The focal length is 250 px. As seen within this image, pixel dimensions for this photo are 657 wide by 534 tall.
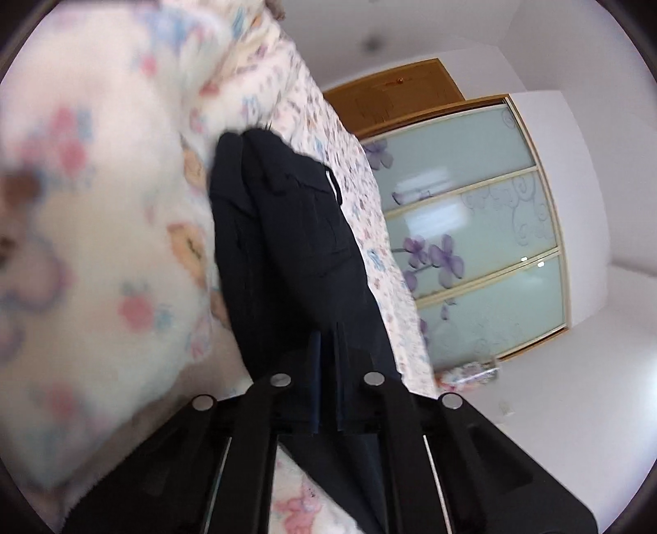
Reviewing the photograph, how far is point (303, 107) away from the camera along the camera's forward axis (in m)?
0.27

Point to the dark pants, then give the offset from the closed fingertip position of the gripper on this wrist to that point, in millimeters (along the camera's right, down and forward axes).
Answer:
(287, 254), offset (-18, -41, -18)

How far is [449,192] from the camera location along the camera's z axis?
1977mm

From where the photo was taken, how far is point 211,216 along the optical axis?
9.3 centimetres

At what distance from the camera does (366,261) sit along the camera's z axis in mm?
487

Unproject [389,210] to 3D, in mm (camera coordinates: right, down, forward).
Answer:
(538, -515, 2148)

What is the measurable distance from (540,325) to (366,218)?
2521 millimetres

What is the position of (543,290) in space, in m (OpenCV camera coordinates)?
(2.151, 0.218, 1.825)

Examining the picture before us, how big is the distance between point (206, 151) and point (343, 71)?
317.9 centimetres

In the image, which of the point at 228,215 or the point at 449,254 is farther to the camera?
the point at 449,254

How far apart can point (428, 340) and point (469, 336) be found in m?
0.41

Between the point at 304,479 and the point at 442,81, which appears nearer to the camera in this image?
the point at 304,479

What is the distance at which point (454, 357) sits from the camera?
7.045 ft

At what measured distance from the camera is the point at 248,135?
116mm

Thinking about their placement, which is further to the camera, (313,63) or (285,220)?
(313,63)

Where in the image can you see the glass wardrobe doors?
(472, 230)

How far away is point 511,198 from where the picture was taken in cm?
181.0

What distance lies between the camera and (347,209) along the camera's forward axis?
45.4cm

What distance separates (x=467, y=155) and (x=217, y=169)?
241.2 cm
